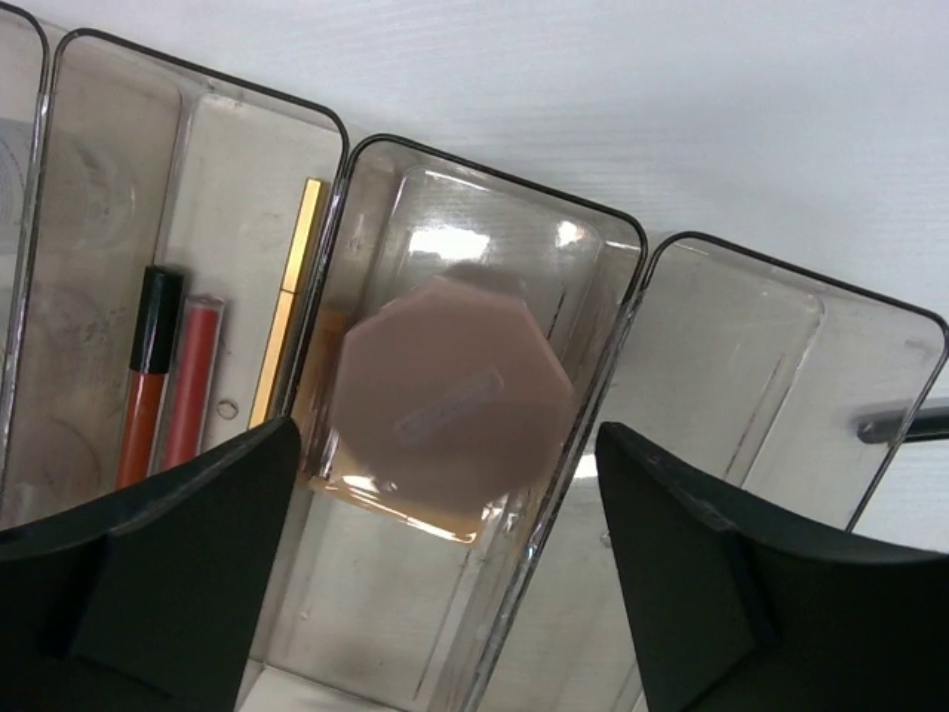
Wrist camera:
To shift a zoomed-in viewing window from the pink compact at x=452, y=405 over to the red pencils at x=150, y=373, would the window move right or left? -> left
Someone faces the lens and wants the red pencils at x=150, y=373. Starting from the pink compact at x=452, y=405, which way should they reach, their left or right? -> right
